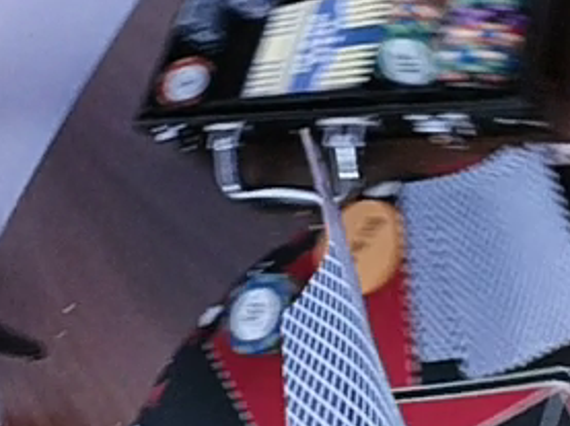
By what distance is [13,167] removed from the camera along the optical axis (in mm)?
724

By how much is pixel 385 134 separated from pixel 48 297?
33.9 cm

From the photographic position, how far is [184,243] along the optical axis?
446mm

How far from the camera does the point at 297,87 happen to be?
38.4cm

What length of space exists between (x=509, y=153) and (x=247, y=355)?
17.2 cm

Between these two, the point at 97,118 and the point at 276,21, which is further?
the point at 97,118

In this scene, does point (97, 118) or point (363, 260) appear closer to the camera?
point (363, 260)

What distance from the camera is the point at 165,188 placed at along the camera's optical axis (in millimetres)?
484

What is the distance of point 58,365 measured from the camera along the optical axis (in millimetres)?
505

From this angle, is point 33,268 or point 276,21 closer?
point 276,21

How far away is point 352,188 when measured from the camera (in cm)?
34.5

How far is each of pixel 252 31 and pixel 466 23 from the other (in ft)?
0.659

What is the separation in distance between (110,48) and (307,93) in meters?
0.356

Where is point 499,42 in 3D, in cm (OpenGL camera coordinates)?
(9.0, 7.2, -27.8)

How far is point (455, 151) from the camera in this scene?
32.1 cm

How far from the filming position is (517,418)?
0.829 feet

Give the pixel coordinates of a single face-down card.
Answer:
(334, 408)

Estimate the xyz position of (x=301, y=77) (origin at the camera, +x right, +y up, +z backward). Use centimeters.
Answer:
(0.9, 7.6, -38.6)
